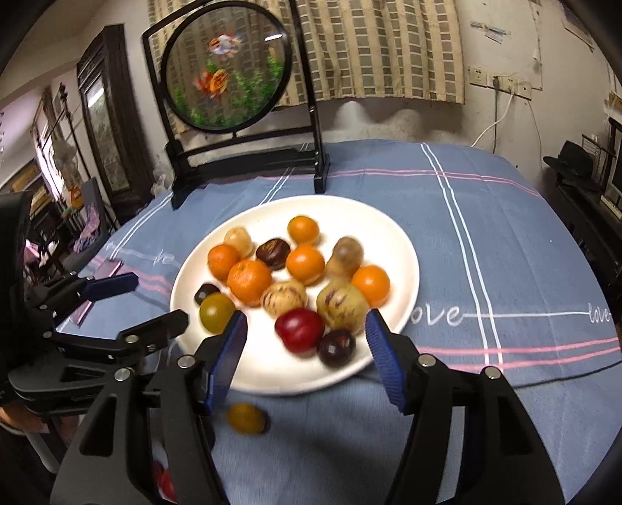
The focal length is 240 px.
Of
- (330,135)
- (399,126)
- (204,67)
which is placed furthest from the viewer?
(330,135)

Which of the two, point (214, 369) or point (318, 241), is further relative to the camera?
point (318, 241)

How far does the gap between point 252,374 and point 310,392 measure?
49 millimetres

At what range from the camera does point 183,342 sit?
0.178 meters

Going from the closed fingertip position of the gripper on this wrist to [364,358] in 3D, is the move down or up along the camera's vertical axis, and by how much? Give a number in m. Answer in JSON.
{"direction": "down", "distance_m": 0.034}

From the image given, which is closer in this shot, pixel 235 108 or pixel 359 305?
pixel 359 305

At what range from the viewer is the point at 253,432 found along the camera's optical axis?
0.440 feet

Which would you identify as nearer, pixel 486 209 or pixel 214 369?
pixel 214 369

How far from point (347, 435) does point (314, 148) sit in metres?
0.430

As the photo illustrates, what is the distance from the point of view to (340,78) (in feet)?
2.573

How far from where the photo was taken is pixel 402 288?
0.651 feet

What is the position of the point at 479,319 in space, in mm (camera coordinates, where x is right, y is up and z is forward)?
(154, -59, 168)

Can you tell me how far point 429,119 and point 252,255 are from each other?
3.158ft

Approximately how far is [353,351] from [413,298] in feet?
0.209

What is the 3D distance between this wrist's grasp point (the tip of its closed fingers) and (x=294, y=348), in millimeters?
51

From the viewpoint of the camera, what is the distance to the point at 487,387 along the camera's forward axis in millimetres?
54

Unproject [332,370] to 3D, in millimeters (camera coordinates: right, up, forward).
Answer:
(18, -83, 157)

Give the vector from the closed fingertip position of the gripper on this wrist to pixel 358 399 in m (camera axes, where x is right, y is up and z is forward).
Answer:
(0.036, -0.071, 0.021)

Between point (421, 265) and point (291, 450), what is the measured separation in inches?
8.35

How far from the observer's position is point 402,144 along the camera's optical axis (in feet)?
1.598

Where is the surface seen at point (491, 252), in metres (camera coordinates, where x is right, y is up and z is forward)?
(0.211, 0.002, 0.217)

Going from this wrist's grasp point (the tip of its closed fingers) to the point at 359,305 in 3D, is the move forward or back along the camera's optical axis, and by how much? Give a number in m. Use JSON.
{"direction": "forward", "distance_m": 0.041}

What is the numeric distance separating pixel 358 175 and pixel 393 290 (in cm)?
27.0

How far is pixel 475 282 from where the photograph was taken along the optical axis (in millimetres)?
197

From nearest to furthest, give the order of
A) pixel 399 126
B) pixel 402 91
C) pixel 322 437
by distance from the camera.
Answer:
pixel 322 437, pixel 402 91, pixel 399 126

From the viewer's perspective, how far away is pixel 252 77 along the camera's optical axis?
1.128ft

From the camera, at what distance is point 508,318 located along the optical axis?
15.6 cm
